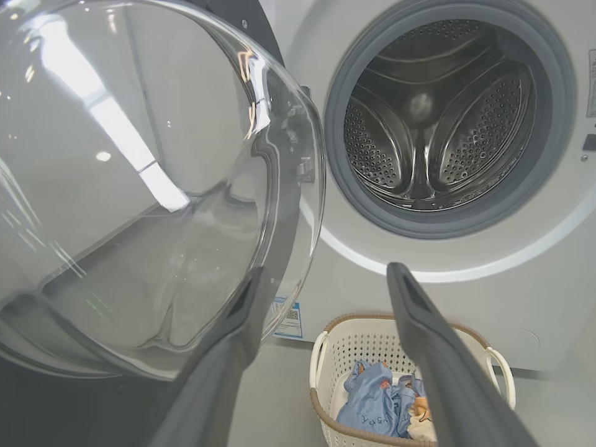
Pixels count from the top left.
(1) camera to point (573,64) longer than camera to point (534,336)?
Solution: No.
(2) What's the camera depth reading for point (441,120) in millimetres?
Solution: Looks like 657 mm.
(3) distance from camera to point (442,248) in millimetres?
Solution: 481 mm or so.
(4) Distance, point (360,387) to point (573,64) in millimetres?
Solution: Just about 520 mm.
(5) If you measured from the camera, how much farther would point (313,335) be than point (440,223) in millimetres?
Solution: My estimate is 147 mm.
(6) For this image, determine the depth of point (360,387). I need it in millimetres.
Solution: 459 mm.
